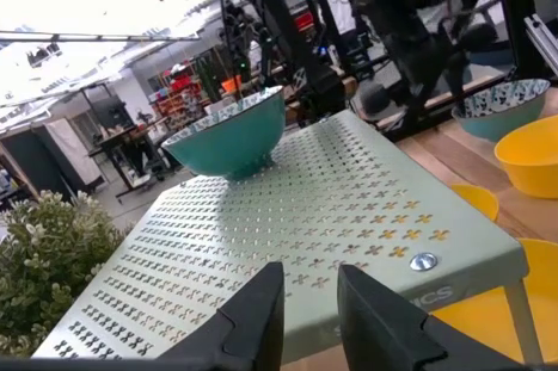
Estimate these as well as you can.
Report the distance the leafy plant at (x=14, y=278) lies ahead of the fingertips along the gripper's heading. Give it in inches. 6.9 in
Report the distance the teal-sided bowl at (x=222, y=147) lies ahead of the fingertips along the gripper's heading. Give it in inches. 8.5 in
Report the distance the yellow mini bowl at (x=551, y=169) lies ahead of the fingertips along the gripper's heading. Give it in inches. 9.7 in
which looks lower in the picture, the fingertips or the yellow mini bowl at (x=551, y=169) The fingertips
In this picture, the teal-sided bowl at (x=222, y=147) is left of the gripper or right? Left
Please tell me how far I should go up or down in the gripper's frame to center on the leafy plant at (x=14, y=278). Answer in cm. 9.7 cm down
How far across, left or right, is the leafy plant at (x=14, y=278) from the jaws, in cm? 22.7 cm to the left
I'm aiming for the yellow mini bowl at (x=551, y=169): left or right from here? Right
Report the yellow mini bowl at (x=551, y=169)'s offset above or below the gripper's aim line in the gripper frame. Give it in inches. 0.9 in down
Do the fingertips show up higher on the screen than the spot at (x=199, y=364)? Yes
